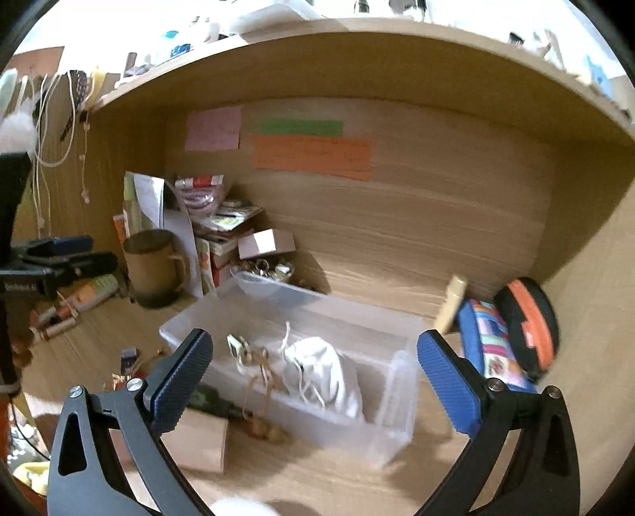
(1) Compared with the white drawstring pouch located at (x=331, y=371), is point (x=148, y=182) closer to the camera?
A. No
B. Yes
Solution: A. No
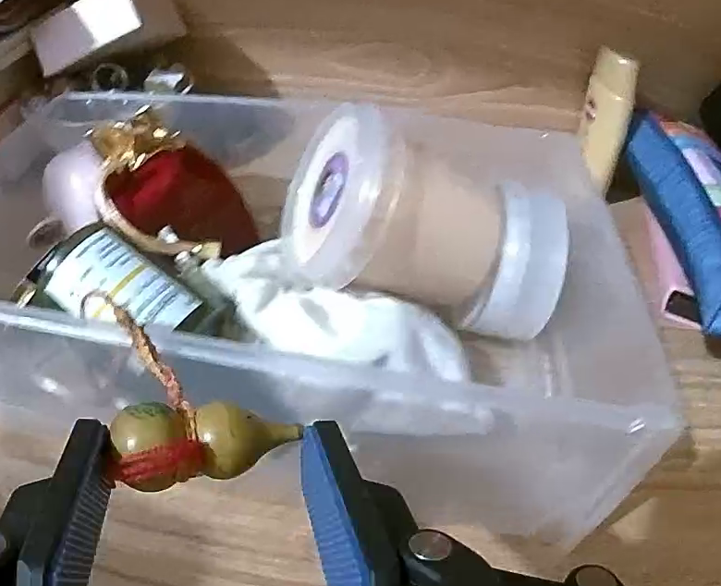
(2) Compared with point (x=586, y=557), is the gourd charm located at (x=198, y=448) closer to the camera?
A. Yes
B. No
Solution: A. Yes
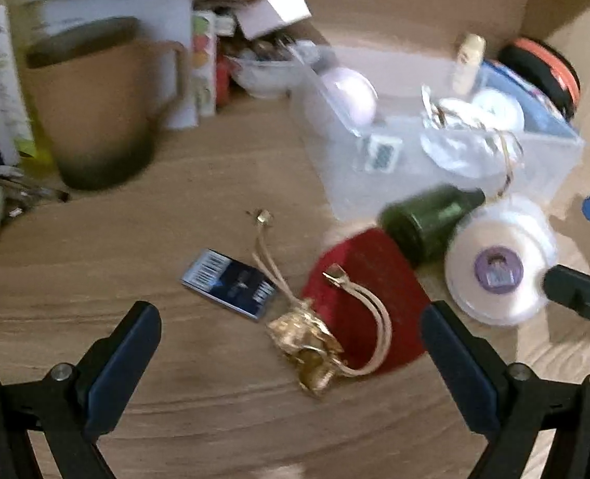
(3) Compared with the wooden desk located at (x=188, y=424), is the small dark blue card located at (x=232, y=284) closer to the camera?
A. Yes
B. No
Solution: B. No
